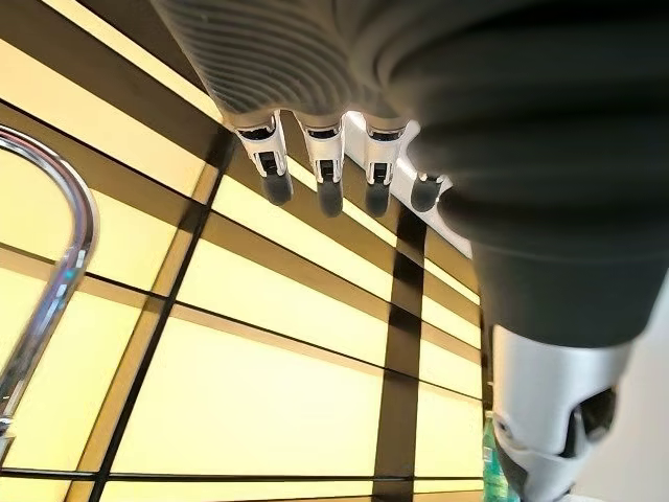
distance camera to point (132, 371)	53.2cm
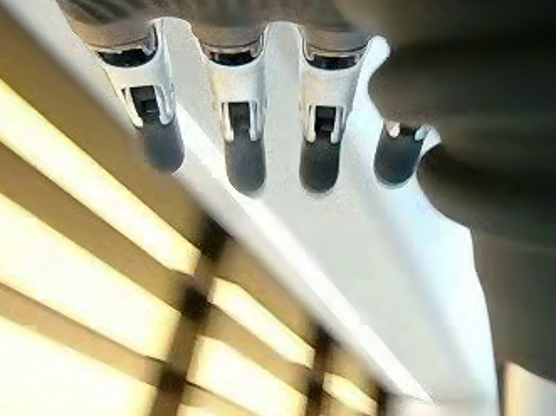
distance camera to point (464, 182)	7.6cm
